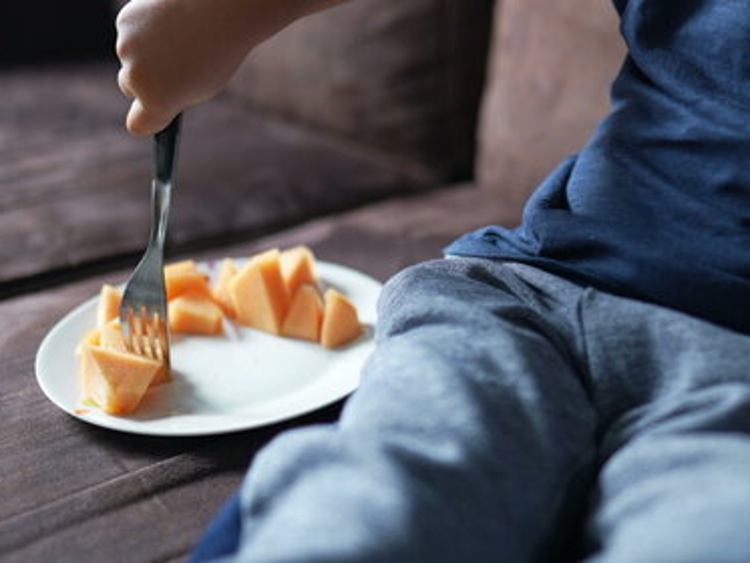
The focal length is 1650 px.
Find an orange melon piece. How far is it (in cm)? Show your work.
Position in the image: (115, 379)
Endpoints: (81, 370), (149, 385)
Size in pixels = sqrt((149 - 81)^2 + (385 - 370)^2) = 70 px
Actual size: about 3.4 cm
Distance = focal length * actual size / size in pixels = 1650 * 3.4 / 70 = 80.1 cm
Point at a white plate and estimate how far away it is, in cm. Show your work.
Position in the image: (224, 368)
Endpoints: (47, 393), (372, 348)
Size in pixels = sqrt((372 - 47)^2 + (393 - 348)^2) = 328 px
Actual size: about 16.6 cm
Distance = focal length * actual size / size in pixels = 1650 * 16.6 / 328 = 83.5 cm
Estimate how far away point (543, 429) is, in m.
0.677
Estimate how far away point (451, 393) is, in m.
0.677
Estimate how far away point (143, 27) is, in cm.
79.5
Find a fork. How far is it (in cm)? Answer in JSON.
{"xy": [153, 262], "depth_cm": 82.6}
